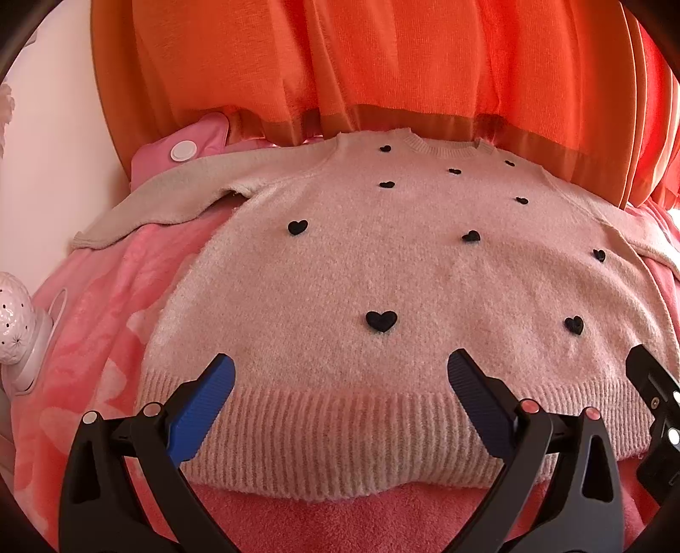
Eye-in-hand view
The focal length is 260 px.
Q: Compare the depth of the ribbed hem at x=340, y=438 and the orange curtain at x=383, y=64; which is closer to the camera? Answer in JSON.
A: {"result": "ribbed hem"}
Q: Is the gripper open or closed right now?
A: The gripper is open.
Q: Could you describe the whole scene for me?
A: A pale pink knit sweater decorated with small black hearts is spread out on a fuzzy pink blanket. An orange curtain hangs behind it, and a white object with dark dots sits at the left edge. Dark gripper fingers, some with blue pads, reach in from the bottom of the view.
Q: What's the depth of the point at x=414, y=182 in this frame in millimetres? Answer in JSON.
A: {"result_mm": 280}
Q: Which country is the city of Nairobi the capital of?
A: Nairobi is the capital of Kenya.
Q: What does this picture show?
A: It shows a robot gripper's view of a pink sweater with black hearts laid out on a pink blanket in front of an orange curtain.
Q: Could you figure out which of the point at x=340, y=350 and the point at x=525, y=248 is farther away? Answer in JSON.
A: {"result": "point at x=525, y=248"}
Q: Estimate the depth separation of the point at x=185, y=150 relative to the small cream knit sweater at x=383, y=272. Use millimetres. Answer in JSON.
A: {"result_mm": 163}
